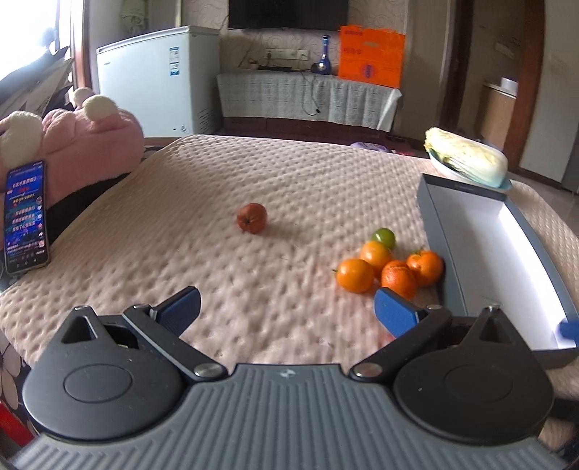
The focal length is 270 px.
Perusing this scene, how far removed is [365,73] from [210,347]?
1.733 meters

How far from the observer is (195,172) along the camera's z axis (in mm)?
419

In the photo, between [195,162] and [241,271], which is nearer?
[241,271]

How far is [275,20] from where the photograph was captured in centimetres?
157.2

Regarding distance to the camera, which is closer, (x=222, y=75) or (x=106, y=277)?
(x=106, y=277)

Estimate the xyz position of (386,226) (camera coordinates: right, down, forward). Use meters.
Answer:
(0.124, 0.000, 0.328)

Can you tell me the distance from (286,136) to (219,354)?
1.748m

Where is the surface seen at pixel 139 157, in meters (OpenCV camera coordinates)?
(-0.258, -0.120, 0.404)

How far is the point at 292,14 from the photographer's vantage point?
5.001 ft

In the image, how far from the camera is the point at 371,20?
1.515 m

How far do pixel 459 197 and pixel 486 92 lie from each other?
3358 mm

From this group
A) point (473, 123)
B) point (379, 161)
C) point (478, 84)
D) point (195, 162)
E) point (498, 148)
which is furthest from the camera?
point (473, 123)

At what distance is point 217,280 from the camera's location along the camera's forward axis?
244 millimetres

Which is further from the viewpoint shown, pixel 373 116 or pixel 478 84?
pixel 478 84

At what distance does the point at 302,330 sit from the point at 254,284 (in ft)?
0.209

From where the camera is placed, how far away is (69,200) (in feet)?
0.952

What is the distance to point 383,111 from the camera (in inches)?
61.14

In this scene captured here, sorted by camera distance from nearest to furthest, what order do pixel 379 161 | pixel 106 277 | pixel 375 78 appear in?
1. pixel 106 277
2. pixel 379 161
3. pixel 375 78

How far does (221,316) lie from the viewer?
0.691ft

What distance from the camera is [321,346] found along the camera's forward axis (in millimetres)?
194

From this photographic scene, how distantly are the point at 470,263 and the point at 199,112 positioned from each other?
181.0cm

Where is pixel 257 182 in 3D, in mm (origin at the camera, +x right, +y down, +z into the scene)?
(-49, -68, 408)

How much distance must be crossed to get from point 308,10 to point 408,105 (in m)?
1.057
